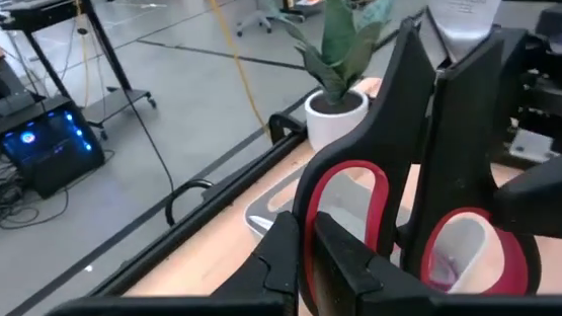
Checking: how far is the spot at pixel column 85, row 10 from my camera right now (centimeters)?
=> I'd estimate 236.0 cm.
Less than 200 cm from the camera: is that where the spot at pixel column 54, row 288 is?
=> yes
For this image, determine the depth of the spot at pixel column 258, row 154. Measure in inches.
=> Roughly 81.2 in from the viewpoint.
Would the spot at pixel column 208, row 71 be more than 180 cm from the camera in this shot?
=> yes
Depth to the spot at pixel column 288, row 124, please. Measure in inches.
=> About 22.5 in.
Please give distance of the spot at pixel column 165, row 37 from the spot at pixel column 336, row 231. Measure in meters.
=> Estimated: 5.152 m.
